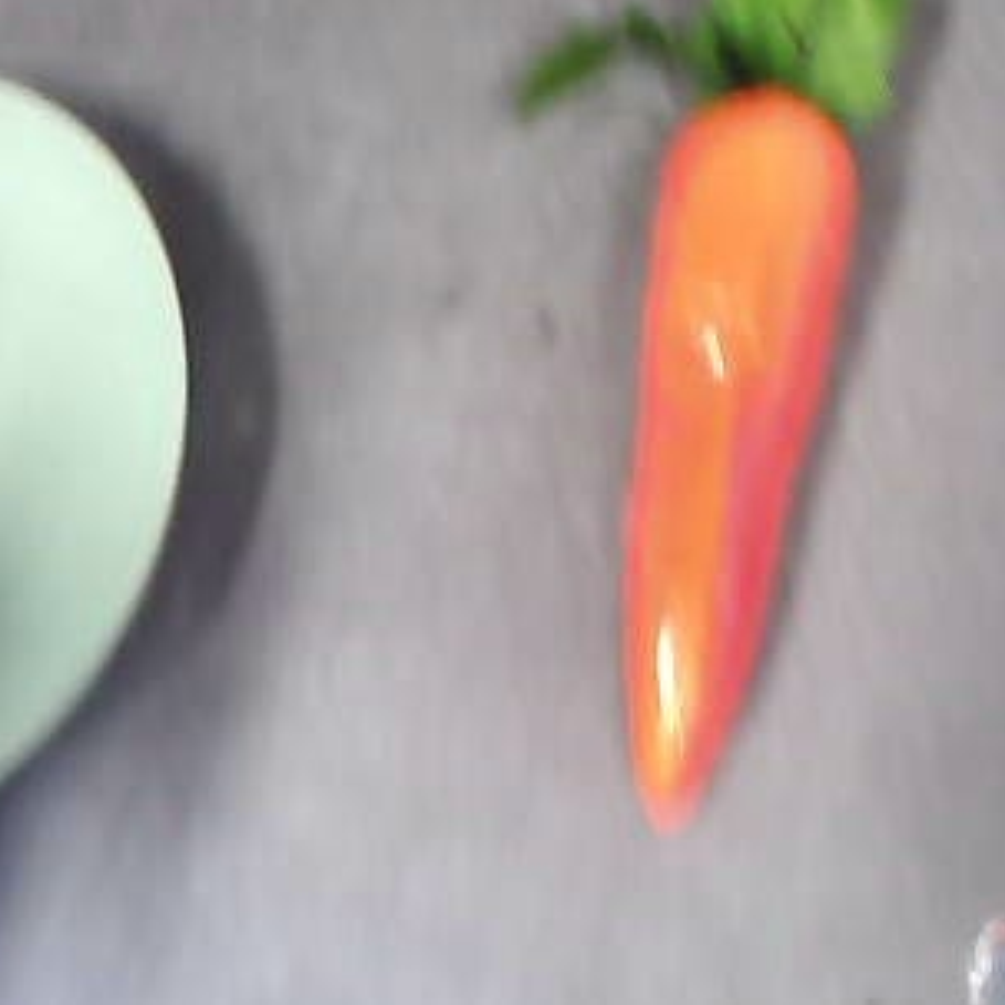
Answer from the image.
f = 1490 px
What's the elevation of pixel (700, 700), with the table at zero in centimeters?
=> Its height is 1.6 cm.
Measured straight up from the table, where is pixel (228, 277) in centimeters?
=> It's 0.0 cm up.
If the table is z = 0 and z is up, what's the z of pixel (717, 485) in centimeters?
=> It's 2.9 cm up.
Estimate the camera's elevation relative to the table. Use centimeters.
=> The camera is at 30.5 cm.
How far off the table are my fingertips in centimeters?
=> I'd estimate 17.4 cm.
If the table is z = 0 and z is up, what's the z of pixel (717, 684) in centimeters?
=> Its height is 1.6 cm.
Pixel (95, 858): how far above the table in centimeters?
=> Its height is 0.0 cm.
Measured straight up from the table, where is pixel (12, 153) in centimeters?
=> Its height is 1.6 cm.
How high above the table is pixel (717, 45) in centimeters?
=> Its height is 2.8 cm.
